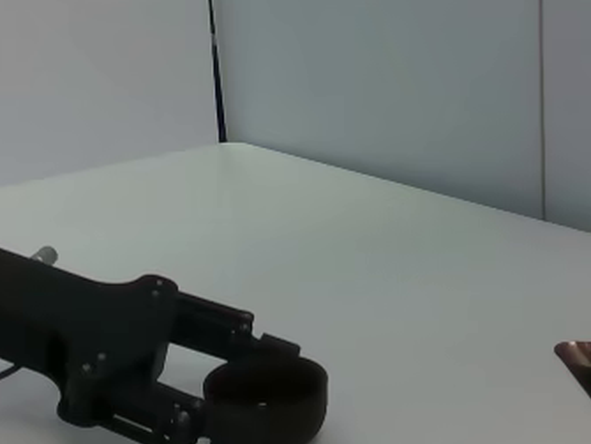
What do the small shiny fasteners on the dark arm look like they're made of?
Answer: They look like they're made of metal.
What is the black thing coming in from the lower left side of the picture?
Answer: A robot arm with a gripper
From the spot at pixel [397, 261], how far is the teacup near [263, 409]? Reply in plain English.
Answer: ~25.8 centimeters
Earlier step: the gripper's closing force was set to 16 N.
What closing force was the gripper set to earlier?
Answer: 16 N
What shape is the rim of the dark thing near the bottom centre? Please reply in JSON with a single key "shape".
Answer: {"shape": "round"}
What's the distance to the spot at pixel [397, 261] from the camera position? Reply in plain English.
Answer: Its depth is about 65.7 centimeters.
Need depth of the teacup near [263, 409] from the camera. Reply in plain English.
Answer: Close to 41.5 centimeters.
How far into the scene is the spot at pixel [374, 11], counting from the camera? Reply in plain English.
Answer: 80.6 centimeters, roughly.
